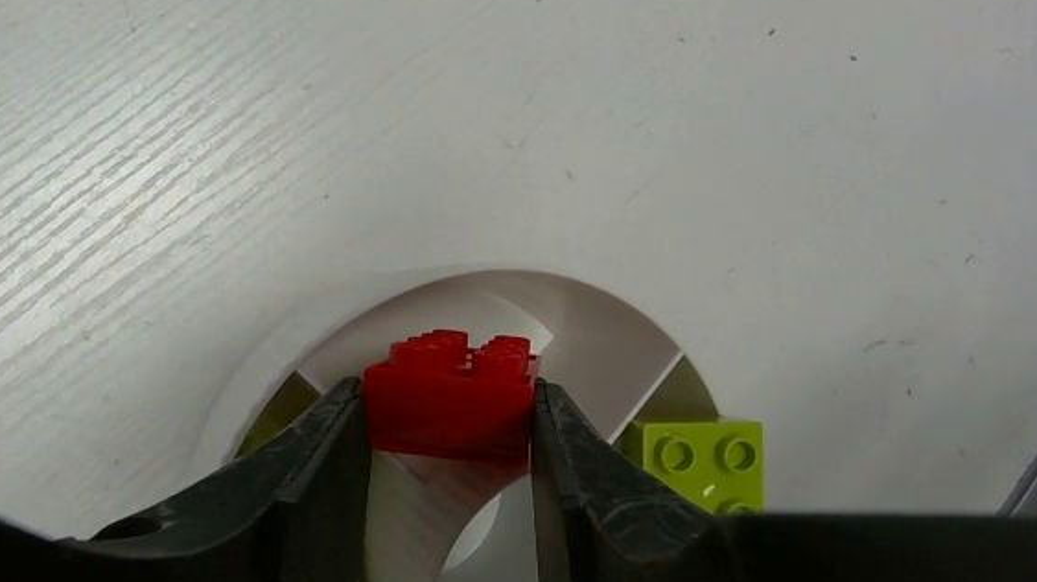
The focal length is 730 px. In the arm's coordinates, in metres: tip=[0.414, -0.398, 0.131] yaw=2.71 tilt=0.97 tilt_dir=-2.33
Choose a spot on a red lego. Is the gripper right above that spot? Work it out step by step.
Red lego: at (444, 398)
Spot straight below the gripper: (452, 399)
Gap right in the image: about -0.005 m
Gap up in the image: about 0.002 m
Image right, in the arm's axes = (cos(yaw), sin(yaw)) = (cos(2.71), sin(2.71)) = (-0.908, 0.418)
Image up, in the arm's axes = (-sin(yaw), cos(yaw)) = (-0.418, -0.908)
Move = gap right * image right + gap up * image up = -0.005 * (-0.908, 0.418) + 0.002 * (-0.418, -0.908) = (0.004, -0.004) m
Target = tip + move = (0.414, -0.398) + (0.004, -0.004) = (0.418, -0.402) m
Distance to move = sqrt(0.004^2 + (-0.004)^2) = 0.006 m
Lined up (within 0.02 m)? 0.006 < 0.02, so yes
